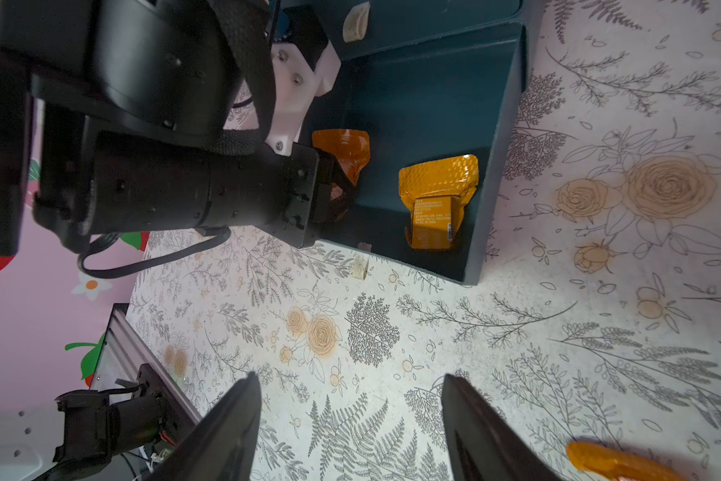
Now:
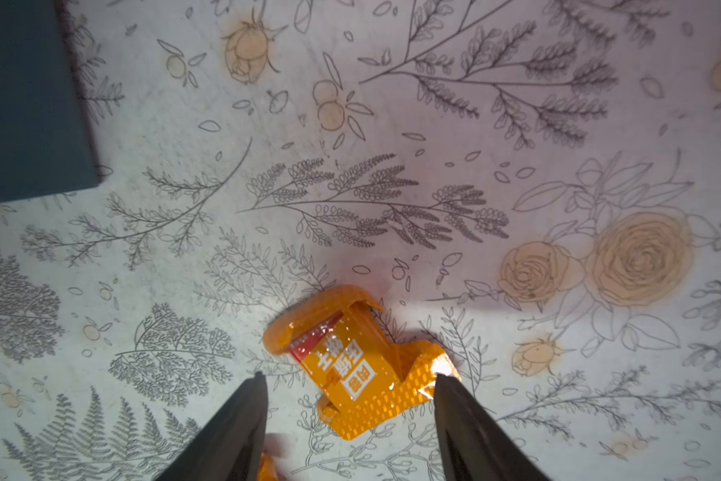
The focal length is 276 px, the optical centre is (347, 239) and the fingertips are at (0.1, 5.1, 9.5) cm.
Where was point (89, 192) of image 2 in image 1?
[451, 291]
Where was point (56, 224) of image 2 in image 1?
[422, 300]
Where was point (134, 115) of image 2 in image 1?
[500, 266]
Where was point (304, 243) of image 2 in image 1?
[599, 381]
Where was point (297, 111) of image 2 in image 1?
[620, 298]
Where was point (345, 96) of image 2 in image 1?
[666, 301]
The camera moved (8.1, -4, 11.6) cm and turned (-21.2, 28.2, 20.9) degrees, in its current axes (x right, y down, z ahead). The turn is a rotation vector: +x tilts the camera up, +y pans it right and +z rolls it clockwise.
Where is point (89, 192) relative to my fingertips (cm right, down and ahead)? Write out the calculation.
In image 1: (451, 291)
Lens distortion: small
Without the rotation = (451, 291) rotated by (21.2, -28.2, -20.9) degrees = (305, 173)
Disparity in x = 305 - 89 = 216 px
Pixels from centre = 305 - 347 = -42 px
Depth = (focal length · move right - pixels from centre · move ahead) / disparity = (276 · 8.1 - (-42) · 11.6) / 216 = (2235.6 - (-487.2)) / 216 = 2722.8 / 216 = 12.6 cm
Right of the camera = (x - centre x) · depth / focal length = (89 - 347) · 12.6 / 276 = -11.8 cm
Down from the camera = (y - centre y) · depth / focal length = (192 - 239) · 12.6 / 276 = -2.1 cm
From the fingertips = (right, down, depth) - fingertips = (-11.8, -2.1, 12.6) - (0.1, 5.1, 9.5) = (-11.9, -7.2, 3.1) cm
Between the fingers? no
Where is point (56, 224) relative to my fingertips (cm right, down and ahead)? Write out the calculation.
In image 1: (422, 300)
Lens distortion: small
Without the rotation = (422, 300) rotated by (21.2, -28.2, -20.9) degrees = (282, 191)
Disparity in x = 282 - 56 = 226 px
Pixels from centre = 282 - 347 = -65 px
Depth = (focal length · move right - pixels from centre · move ahead) / disparity = (276 · 8.1 - (-65) · 11.6) / 226 = (2235.6 - (-754)) / 226 = 2989.6 / 226 = 13.2 cm
Right of the camera = (x - centre x) · depth / focal length = (56 - 347) · 13.2 / 276 = -13.9 cm
Down from the camera = (y - centre y) · depth / focal length = (224 - 239) · 13.2 / 276 = -0.7 cm
From the fingertips = (right, down, depth) - fingertips = (-13.9, -0.7, 13.2) - (0.1, 5.1, 9.5) = (-14.0, -5.8, 3.7) cm
Between the fingers? no
